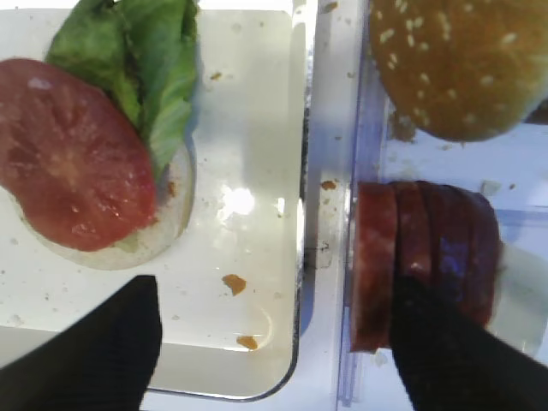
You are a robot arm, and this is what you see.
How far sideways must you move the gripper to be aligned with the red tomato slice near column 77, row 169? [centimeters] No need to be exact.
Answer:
left by 8 centimeters
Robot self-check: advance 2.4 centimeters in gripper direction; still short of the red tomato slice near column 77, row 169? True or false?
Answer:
true
